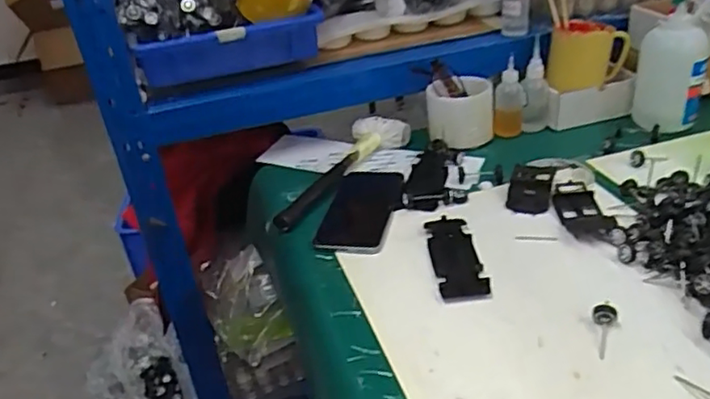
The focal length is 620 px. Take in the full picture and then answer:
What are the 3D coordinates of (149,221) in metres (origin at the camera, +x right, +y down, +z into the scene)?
(-0.271, 0.029, 0.827)

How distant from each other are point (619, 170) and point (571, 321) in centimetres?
28.8

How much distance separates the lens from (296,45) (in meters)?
0.825

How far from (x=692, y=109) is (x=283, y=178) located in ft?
1.793

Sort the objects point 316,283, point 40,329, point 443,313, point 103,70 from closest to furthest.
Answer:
point 443,313 → point 316,283 → point 103,70 → point 40,329

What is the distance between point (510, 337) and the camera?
52.4cm

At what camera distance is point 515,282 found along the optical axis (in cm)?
57.8

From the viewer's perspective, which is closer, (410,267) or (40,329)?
(410,267)

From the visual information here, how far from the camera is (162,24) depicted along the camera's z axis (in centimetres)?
80.6

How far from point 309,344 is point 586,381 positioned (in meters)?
0.260

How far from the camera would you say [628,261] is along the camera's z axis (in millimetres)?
589

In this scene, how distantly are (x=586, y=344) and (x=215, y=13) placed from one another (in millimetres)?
599

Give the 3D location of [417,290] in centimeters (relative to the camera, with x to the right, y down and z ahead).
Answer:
(5.9, 8.6, 58.3)

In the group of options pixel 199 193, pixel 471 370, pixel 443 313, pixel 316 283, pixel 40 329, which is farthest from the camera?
pixel 40 329

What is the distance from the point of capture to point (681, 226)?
1.973ft

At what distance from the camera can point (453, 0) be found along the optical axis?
0.943m

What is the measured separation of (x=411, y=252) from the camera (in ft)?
2.097

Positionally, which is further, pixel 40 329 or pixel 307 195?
pixel 40 329

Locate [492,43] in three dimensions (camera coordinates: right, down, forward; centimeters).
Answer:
(20.3, -23.0, 91.1)

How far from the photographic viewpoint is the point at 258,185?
0.859 meters

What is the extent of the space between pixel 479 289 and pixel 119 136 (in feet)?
1.599

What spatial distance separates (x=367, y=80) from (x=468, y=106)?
14.1 cm

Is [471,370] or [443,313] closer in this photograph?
[471,370]
